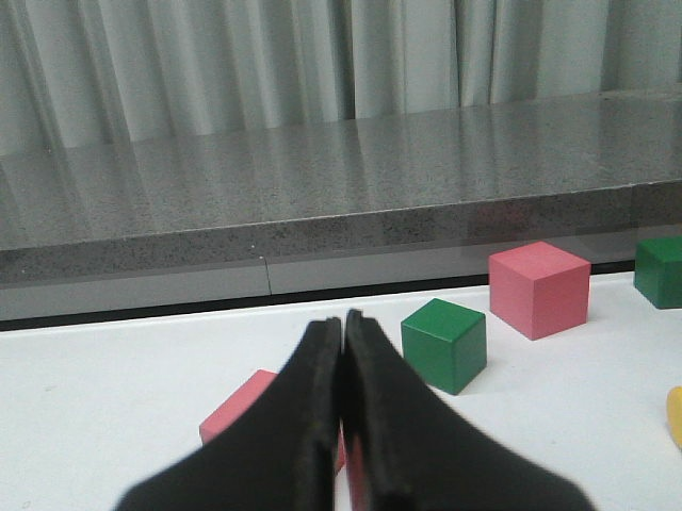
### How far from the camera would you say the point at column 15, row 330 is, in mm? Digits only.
582

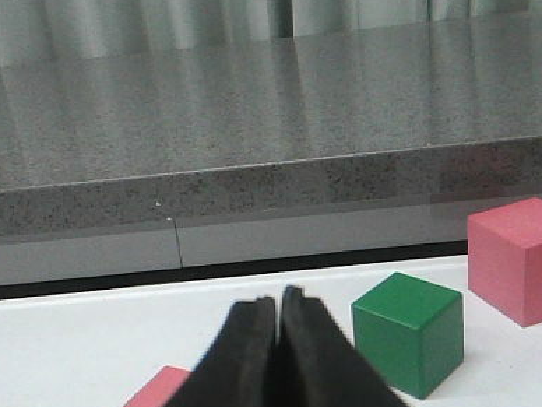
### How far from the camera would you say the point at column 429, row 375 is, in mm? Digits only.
403

